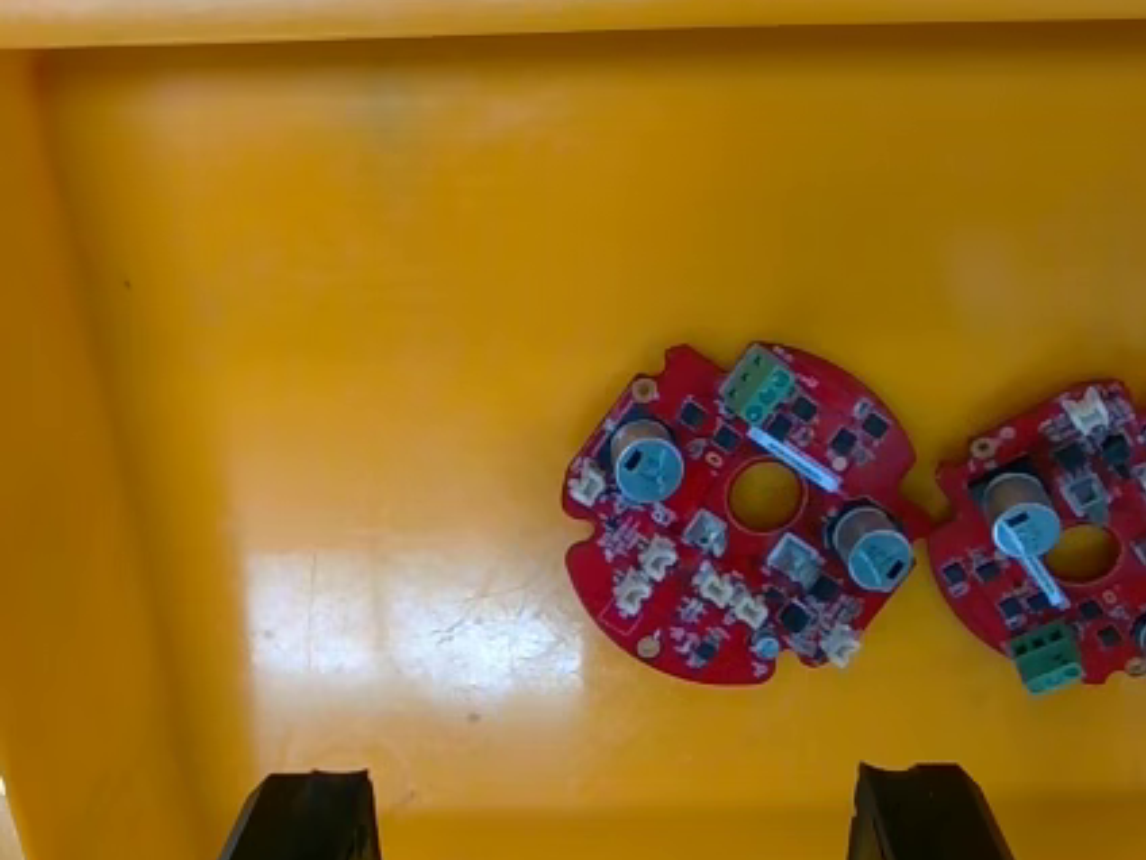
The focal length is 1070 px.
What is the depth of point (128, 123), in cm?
24.5
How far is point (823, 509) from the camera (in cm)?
27.3
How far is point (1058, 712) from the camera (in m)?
0.303
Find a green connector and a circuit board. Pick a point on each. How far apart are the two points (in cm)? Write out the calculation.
Green connector: pixel (1041, 661), depth ≈ 28.4 cm
Circuit board: pixel (687, 582), depth ≈ 27.0 cm
Gap in the image plane ≈ 10.0 cm
Depth gap = 28.4 − 27.0 = 1.4 cm
Straight-line distance = √(gap in the image plane² + depth gap²) = √(10.0² + 1.4²) = 10.1 cm
